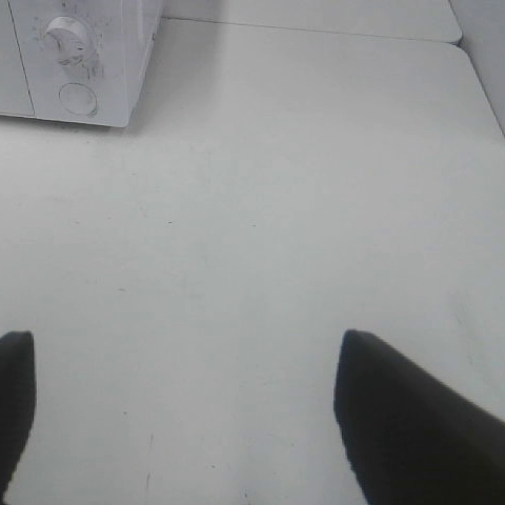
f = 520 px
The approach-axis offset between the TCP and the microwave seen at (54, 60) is 39 cm.
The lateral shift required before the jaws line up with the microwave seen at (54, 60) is 11 cm left.
